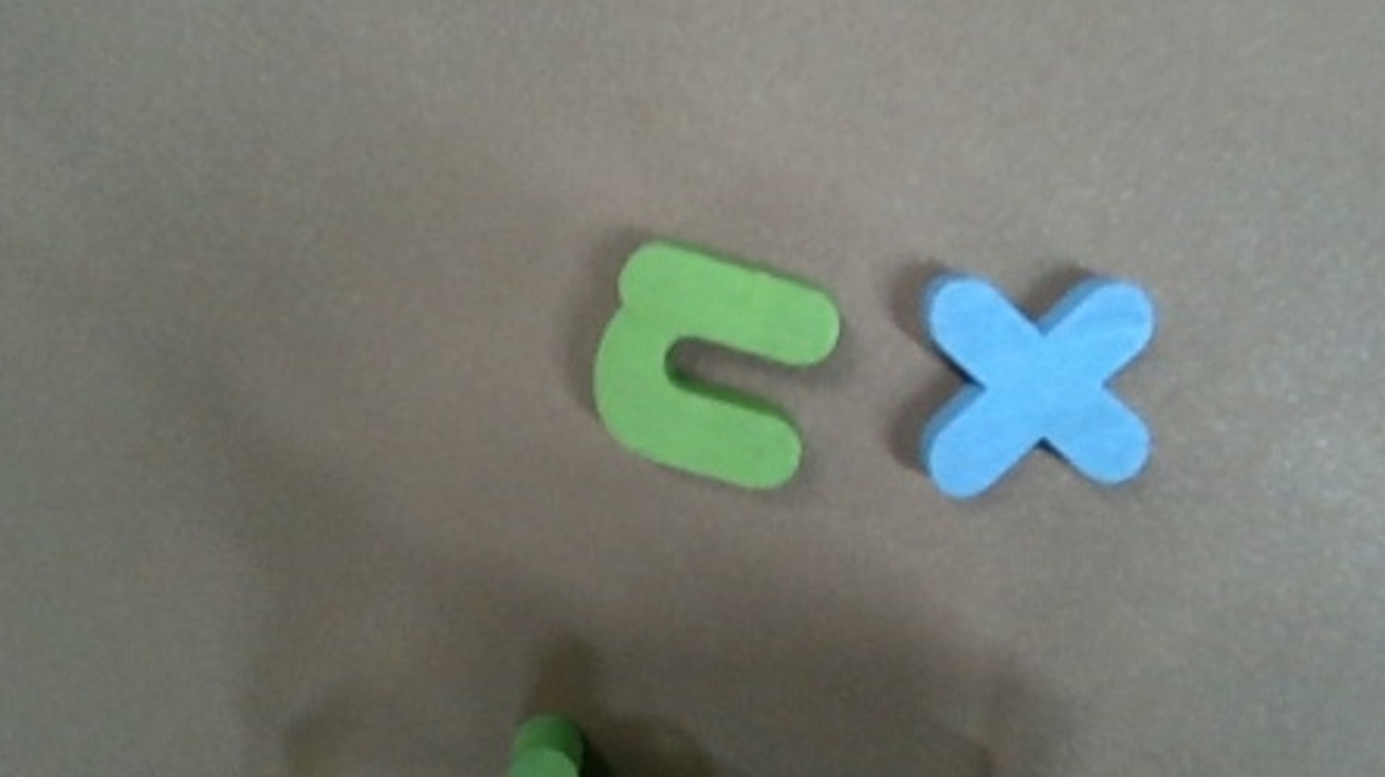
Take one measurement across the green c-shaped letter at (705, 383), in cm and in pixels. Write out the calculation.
Actual size ≈ 2.3 cm
Edges: (680, 466), (742, 263)
Size in the image = √((742 - 680)² + (466 - 263)²) = 212 px
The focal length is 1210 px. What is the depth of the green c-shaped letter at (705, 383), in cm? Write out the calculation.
Distance from the camera = focal length × actual size / size in the image = 1210 × 2.3 / 212 = 13.1 cm
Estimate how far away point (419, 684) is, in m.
0.147
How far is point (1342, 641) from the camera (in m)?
0.144
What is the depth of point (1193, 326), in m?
0.137
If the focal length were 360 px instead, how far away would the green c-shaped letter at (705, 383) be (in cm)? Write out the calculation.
Distance from the camera = focal length × actual size / size in the image = 360 × 2.3 / 212 = 3.9 cm
